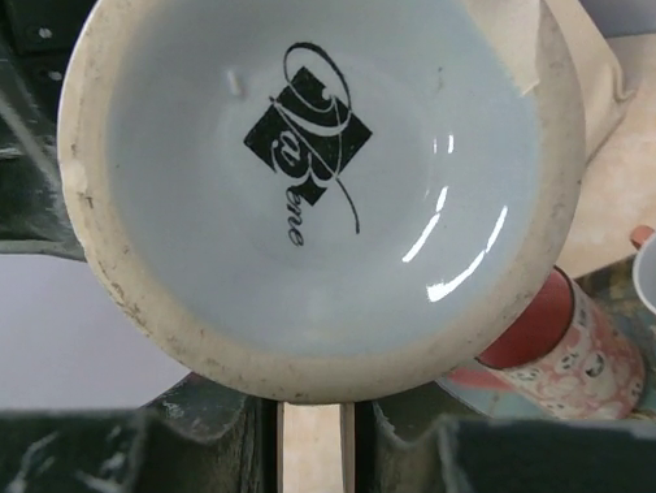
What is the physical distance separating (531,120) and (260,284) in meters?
0.05

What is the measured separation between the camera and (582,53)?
553 mm

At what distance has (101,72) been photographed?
0.246 ft

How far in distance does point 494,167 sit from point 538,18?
2.1 centimetres

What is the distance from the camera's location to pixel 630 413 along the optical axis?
1.377ft

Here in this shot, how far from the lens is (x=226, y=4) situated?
0.254ft

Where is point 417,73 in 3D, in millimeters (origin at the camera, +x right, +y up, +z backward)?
(13, 26, -83)

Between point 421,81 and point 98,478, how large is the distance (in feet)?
0.23

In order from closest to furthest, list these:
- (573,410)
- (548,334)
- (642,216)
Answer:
(548,334) → (573,410) → (642,216)

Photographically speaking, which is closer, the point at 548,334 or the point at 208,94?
the point at 208,94

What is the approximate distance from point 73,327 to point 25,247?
1.958 feet

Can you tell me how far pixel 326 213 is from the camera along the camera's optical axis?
0.282 feet

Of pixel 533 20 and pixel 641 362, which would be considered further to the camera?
pixel 641 362

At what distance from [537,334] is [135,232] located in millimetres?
350

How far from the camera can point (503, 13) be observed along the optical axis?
77 mm

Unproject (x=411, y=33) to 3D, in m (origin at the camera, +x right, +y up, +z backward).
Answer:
(0.012, 0.031, -0.080)

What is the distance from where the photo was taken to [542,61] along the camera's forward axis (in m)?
0.08

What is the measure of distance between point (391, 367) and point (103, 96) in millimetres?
55

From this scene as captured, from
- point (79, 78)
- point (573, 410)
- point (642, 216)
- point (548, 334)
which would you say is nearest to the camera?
point (79, 78)

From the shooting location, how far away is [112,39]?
7.4 centimetres

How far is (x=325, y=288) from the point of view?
85 mm

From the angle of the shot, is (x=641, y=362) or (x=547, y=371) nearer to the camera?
(x=547, y=371)

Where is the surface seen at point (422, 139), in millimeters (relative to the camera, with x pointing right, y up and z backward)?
(14, 16, -85)
